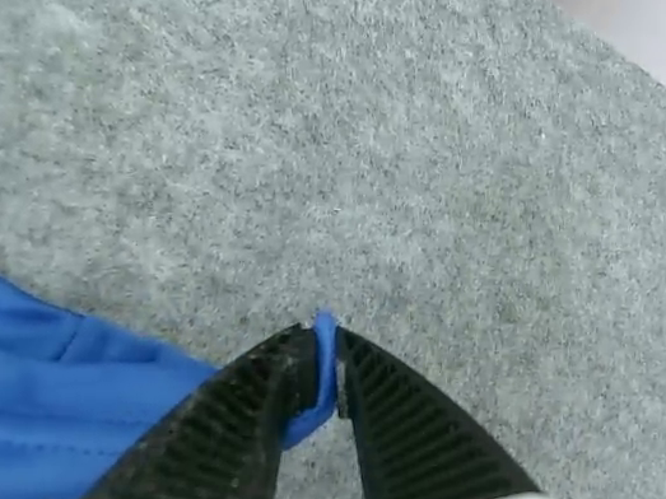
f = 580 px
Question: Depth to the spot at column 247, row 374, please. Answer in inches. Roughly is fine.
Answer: About 5 in

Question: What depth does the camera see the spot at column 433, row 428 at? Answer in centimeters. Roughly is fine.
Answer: About 10 cm

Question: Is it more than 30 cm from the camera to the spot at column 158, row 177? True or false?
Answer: False

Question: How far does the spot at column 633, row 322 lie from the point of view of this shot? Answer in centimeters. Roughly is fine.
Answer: About 23 cm

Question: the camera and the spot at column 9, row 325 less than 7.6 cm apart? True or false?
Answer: False

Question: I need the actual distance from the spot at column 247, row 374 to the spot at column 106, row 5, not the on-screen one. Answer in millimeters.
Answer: About 123 mm

